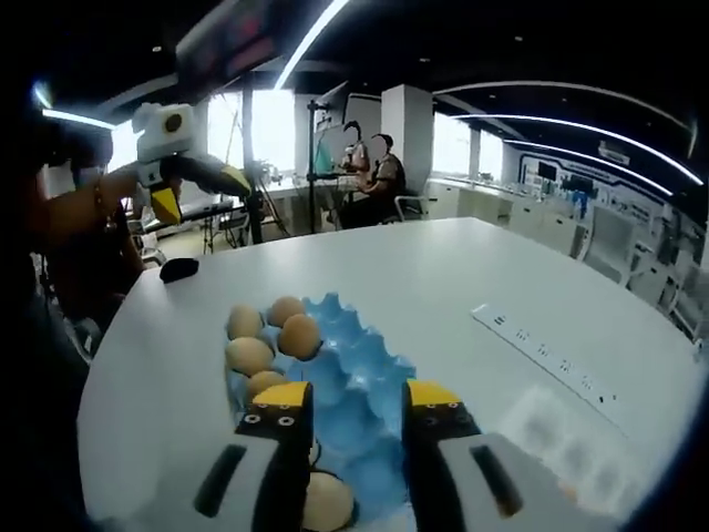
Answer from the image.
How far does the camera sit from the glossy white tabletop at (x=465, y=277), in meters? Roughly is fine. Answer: Depth: 0.40m.
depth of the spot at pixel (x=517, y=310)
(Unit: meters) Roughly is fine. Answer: Close to 0.30m.
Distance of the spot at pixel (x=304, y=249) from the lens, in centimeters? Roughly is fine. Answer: That's 52cm.
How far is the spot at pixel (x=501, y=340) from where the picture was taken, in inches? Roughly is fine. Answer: It's 10in away.
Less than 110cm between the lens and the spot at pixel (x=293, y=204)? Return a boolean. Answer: false
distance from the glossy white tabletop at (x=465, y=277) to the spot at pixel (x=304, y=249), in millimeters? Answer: 348mm or so.
